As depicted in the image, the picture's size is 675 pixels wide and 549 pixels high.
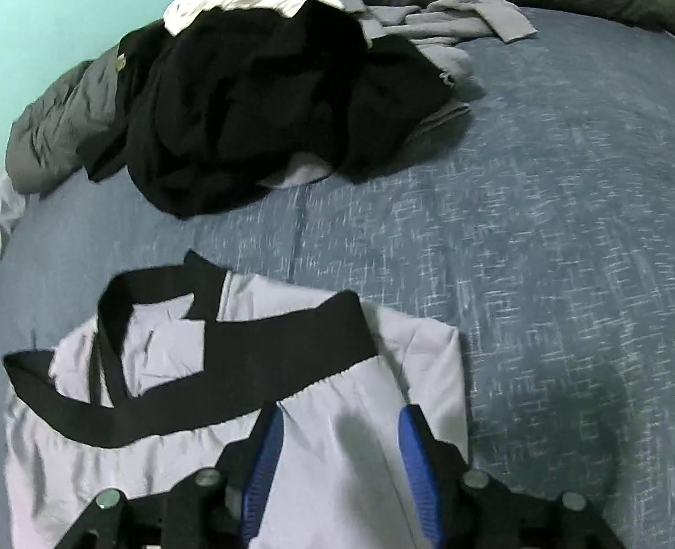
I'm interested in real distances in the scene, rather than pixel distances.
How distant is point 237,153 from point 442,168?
173mm

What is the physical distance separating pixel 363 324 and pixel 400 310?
1.64 inches

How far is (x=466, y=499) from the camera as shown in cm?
6.2

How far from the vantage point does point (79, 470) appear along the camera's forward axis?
210 mm

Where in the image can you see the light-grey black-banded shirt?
[319, 502]

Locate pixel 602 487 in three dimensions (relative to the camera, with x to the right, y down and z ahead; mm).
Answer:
(149, 111, 116)

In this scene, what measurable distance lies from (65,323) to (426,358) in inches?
18.07

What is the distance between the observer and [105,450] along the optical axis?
0.710ft

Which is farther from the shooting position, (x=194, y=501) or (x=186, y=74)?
(x=186, y=74)

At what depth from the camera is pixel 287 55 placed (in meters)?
0.23

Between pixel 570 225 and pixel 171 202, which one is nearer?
pixel 570 225

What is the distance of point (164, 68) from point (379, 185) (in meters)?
0.26

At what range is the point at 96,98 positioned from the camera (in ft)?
1.71

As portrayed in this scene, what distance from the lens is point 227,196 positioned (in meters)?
0.31

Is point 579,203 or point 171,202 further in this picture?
point 171,202

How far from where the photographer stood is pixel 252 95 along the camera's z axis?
0.838ft

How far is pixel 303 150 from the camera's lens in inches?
10.85

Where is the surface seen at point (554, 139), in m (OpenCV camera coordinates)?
(0.192, -0.130, 0.244)
